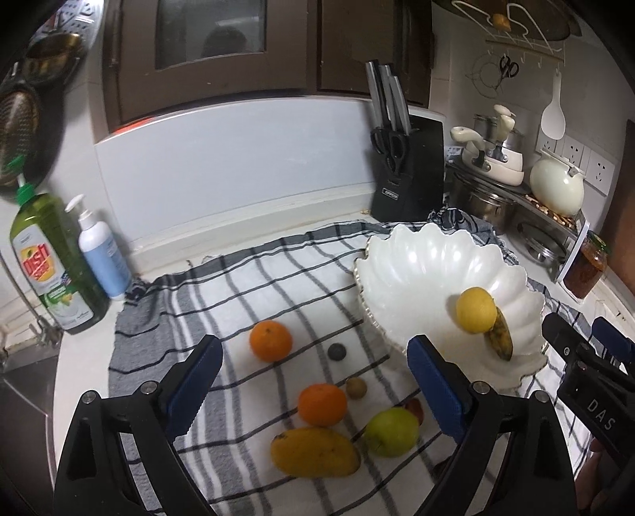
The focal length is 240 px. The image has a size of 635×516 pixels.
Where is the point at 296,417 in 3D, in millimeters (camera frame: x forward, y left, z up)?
(210, 18, -146)

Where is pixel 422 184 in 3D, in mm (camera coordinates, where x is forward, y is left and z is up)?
(426, -211, 168)

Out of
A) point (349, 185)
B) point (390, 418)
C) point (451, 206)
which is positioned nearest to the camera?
point (390, 418)

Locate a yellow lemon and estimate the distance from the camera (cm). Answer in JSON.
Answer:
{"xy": [475, 310], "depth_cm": 25.0}

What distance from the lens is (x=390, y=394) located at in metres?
0.226

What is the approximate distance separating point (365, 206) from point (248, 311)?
1.182 feet

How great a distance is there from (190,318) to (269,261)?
0.155 metres

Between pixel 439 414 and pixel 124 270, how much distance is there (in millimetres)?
434

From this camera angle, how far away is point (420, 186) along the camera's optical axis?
16.82 inches

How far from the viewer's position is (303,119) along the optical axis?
1.213 feet

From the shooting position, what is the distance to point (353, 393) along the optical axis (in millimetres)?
218

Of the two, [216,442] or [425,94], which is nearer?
[216,442]

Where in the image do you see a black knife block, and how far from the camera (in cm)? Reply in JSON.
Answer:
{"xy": [409, 175], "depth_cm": 40.7}

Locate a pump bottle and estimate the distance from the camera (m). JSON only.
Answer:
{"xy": [104, 250], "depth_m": 0.260}

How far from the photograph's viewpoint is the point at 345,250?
1.379 feet

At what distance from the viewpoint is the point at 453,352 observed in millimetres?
254

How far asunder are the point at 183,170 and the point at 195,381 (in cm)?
36.2

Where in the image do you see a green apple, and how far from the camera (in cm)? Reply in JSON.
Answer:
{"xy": [391, 432], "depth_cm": 16.2}

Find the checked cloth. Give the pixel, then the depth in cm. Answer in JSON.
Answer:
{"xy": [278, 286], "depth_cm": 35.2}

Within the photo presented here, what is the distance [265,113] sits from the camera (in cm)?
33.5

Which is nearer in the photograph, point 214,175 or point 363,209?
point 214,175

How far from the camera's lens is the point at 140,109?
26.0 centimetres

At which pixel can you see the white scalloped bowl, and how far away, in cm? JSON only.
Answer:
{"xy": [429, 262], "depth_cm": 36.0}
